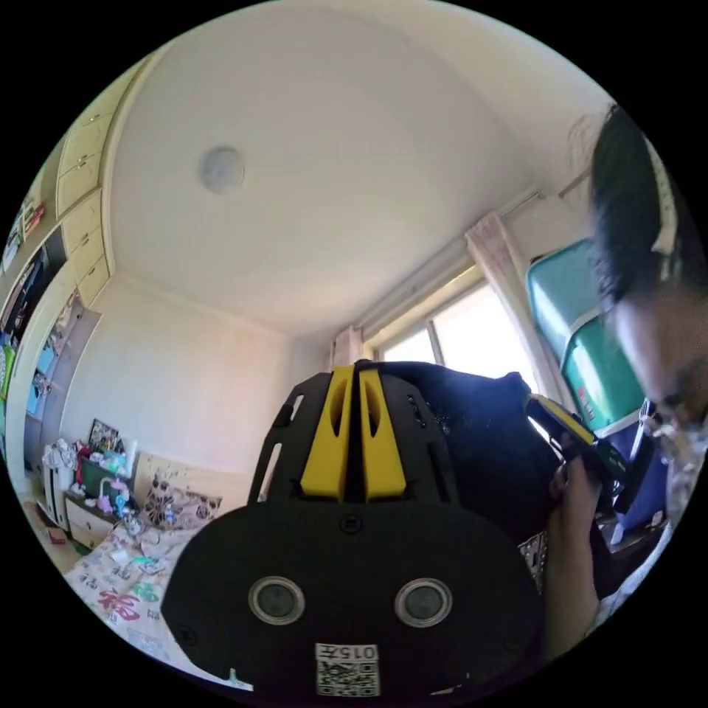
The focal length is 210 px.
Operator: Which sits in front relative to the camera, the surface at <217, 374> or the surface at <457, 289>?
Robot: The surface at <457, 289>.
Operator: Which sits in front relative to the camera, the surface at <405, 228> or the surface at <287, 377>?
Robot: The surface at <405, 228>.
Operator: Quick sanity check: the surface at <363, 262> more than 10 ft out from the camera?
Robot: No.
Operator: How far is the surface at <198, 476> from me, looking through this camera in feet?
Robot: Approximately 5.9 ft.
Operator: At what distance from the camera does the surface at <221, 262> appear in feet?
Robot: Approximately 6.5 ft.
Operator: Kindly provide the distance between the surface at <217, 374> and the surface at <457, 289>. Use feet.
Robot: Approximately 10.8 ft.
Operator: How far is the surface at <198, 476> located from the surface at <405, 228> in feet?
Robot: Approximately 11.8 ft.
